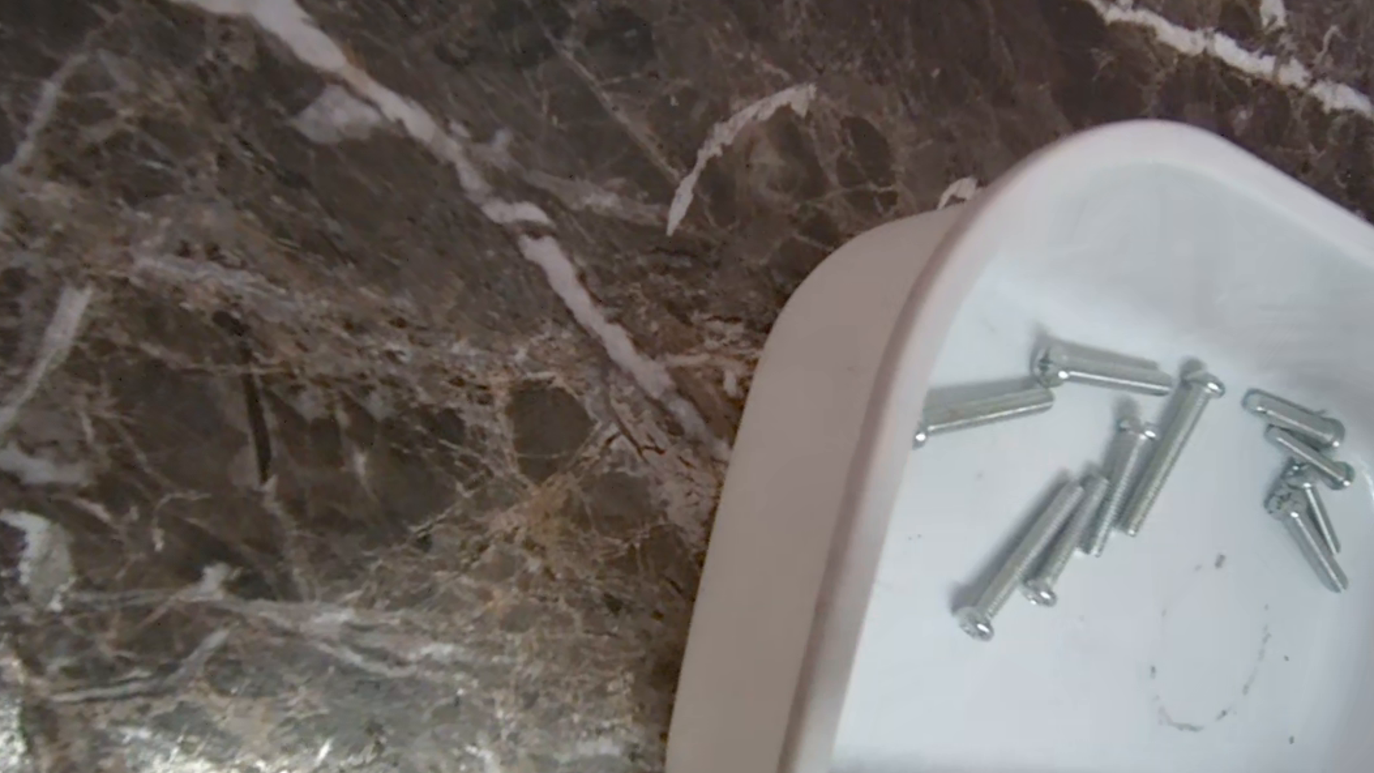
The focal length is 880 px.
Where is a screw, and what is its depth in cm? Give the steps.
Pixel: (1031, 541)
Opposite edges: (968, 632), (1066, 480)
Apparent size = √((1066 - 968)² + (632 - 480)²) = 181 px
True size ≈ 4.3 cm
Depth = focal length × true size / apparent size = 880 × 4.3 / 181 = 20.9 cm
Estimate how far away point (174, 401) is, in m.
0.139
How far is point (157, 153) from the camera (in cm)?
13.3
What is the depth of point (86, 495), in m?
0.135
